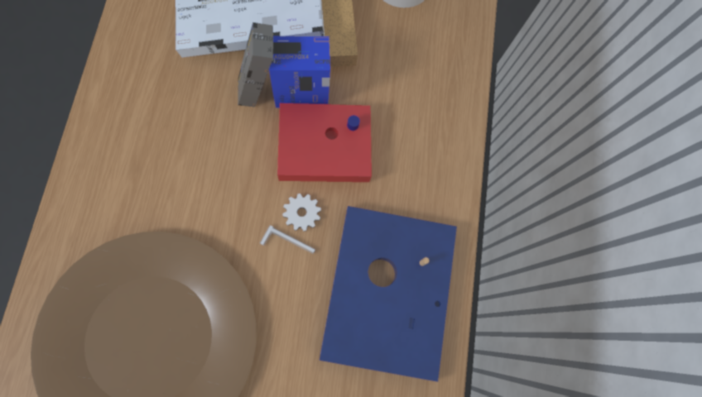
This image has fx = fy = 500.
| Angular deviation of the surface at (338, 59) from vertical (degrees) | 1 |
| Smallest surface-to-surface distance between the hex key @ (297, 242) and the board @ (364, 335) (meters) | 0.03 |
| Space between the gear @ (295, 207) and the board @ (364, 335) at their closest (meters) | 0.03 |
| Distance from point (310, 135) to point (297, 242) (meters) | 0.14 |
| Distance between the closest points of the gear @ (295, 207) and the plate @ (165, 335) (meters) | 0.08 |
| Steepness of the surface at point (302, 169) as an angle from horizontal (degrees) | 0 |
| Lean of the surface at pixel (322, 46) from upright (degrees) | 90 |
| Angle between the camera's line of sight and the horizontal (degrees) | 75 |
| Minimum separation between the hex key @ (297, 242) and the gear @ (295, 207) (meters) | 0.01 |
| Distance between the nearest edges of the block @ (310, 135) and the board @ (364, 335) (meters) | 0.04 |
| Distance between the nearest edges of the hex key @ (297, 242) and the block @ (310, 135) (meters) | 0.06 |
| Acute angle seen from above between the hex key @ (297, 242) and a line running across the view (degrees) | 27 |
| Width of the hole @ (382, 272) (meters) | 0.04 |
